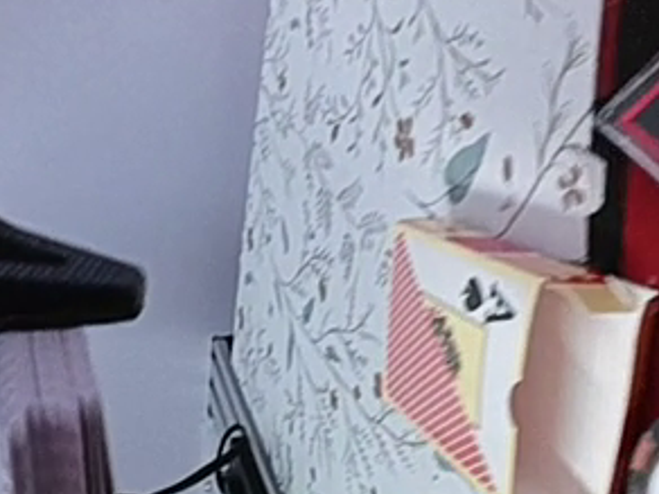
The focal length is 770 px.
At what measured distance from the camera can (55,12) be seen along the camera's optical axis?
1.672ft

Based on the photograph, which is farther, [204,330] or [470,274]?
[204,330]

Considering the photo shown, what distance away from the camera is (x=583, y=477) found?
0.177 metres

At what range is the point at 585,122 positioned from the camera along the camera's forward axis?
0.196 meters

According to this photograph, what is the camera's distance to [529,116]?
0.722 feet

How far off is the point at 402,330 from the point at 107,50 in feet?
1.240

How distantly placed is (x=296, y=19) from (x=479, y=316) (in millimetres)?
284

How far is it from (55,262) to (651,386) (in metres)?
0.132

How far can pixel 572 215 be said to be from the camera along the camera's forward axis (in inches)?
7.93

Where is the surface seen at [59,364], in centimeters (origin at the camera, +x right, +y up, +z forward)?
(-4.1, -1.7, 11.1)

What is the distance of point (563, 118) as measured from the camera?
0.674 feet

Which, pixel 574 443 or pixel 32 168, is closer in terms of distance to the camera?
pixel 574 443

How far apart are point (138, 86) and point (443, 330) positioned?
0.400 meters

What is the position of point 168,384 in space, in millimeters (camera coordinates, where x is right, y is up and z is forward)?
(-143, -121, 665)

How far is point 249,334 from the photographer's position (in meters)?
0.540

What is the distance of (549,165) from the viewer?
0.211m

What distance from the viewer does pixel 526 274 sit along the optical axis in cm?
18.3

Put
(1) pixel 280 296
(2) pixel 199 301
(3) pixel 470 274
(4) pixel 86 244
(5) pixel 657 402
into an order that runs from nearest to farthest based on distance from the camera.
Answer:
(5) pixel 657 402, (3) pixel 470 274, (1) pixel 280 296, (4) pixel 86 244, (2) pixel 199 301

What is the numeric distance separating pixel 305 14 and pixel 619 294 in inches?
11.55

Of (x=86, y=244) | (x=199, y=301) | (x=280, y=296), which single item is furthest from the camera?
(x=199, y=301)

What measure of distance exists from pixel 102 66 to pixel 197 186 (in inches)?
4.79

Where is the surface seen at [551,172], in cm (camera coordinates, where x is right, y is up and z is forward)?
(6.3, 2.2, 21.1)

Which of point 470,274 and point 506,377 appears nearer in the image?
point 506,377
